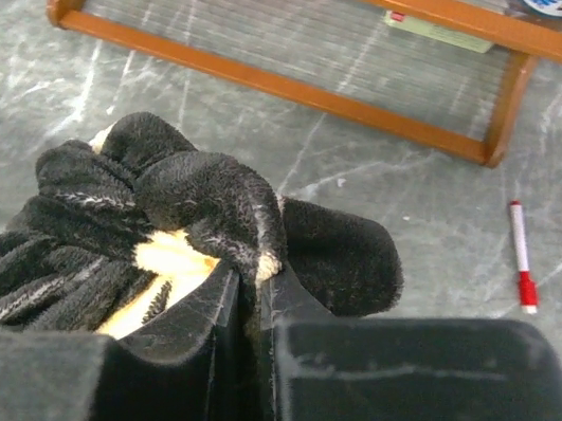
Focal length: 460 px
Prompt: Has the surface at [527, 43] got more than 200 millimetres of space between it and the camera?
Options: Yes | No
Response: Yes

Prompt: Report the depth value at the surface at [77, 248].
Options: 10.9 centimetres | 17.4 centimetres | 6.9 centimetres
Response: 17.4 centimetres

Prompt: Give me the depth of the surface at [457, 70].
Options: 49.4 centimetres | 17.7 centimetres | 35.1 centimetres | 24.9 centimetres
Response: 49.4 centimetres

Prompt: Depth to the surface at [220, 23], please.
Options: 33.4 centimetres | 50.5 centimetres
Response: 50.5 centimetres

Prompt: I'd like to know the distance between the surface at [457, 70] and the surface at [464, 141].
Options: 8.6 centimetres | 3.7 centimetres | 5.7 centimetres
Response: 8.6 centimetres

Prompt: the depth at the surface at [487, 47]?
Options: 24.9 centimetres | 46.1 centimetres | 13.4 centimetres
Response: 46.1 centimetres

